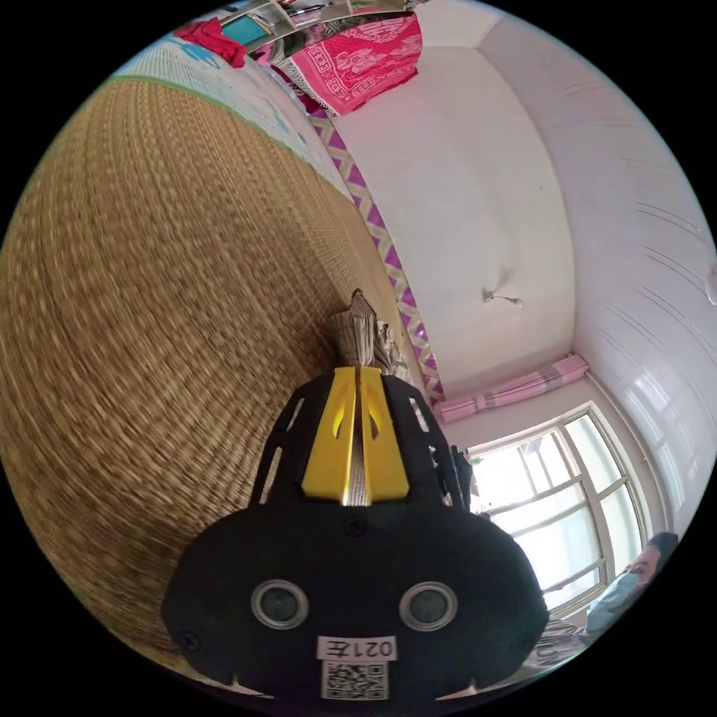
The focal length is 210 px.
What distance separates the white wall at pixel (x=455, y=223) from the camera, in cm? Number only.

201.5

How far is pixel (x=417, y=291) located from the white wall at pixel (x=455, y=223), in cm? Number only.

99.7

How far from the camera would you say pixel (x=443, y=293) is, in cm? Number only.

258.0

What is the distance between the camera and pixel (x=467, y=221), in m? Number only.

1.969

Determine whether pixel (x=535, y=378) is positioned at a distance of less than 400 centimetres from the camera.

Yes

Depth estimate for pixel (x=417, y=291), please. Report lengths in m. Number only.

2.607

